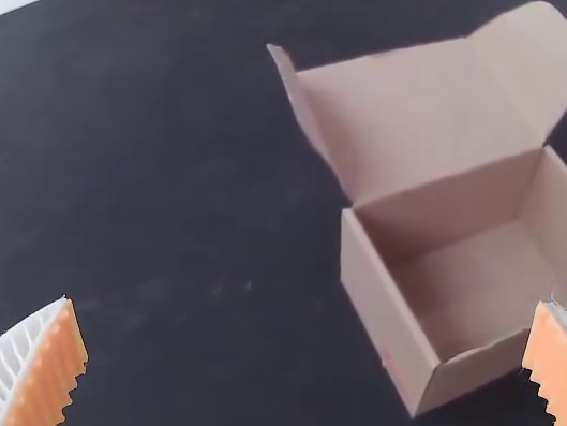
Estimate how far from the lens the point at x=468, y=300 is. In centimetres, please. Depth: 43.2cm.
So how far away from us is the point at x=355, y=68 in this picture? In centimetres, please. That's 45.1cm.
How far does the camera sit from the point at x=336, y=319? In centimetres, please. Maybe 43.4cm.
How far is the point at x=45, y=175 from where the picture was taken? In centimetres, please. 54.7cm, roughly.
The point at x=35, y=137: more than 90cm from the lens or not? No.
Depth estimate for the point at x=399, y=28, please. In centimetres, please. The camera is 67.9cm from the point at x=399, y=28.
Please tell me the depth of the point at x=105, y=181 as seen from the camera. In centimetres, please. The depth is 53.5cm.
